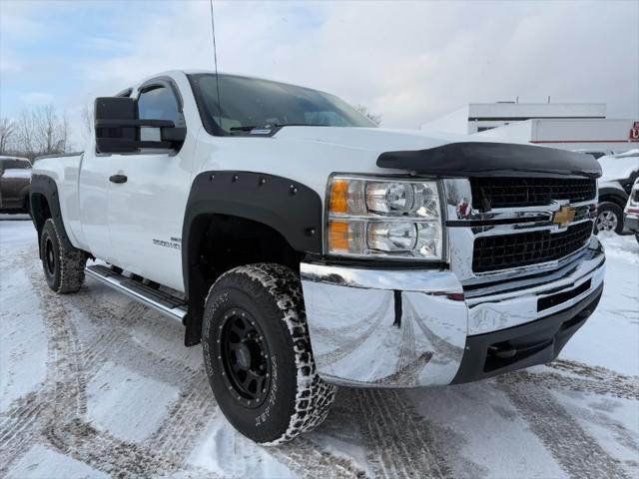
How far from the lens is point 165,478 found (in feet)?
6.65

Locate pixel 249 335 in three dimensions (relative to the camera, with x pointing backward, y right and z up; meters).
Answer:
(-2.24, -0.32, -0.44)

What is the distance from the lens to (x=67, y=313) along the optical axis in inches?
172

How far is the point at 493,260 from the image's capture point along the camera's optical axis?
1944 mm

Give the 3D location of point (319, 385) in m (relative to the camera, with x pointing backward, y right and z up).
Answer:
(-2.03, 0.00, -0.60)

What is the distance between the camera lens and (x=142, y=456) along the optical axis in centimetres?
218

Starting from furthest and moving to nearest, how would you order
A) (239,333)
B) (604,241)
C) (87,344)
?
(604,241)
(87,344)
(239,333)

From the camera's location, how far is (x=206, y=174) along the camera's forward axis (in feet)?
7.89

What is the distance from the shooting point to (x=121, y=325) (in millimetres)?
4043

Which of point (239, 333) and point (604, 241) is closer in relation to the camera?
point (239, 333)

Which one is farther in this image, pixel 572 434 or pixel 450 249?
pixel 572 434

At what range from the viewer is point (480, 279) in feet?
6.18

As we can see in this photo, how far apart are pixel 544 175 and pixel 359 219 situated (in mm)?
900

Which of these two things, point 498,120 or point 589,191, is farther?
point 498,120

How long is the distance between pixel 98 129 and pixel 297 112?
1194 millimetres

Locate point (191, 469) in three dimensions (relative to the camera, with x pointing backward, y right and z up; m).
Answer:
(-2.08, -0.54, -0.97)

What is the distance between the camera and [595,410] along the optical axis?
2.62 metres

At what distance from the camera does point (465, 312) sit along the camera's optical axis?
1.73m

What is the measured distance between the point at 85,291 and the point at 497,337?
4.61m

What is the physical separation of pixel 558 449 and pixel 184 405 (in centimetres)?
187

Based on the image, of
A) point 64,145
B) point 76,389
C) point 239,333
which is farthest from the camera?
point 64,145

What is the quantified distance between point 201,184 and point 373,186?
1.01m

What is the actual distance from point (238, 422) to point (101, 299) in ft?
10.3
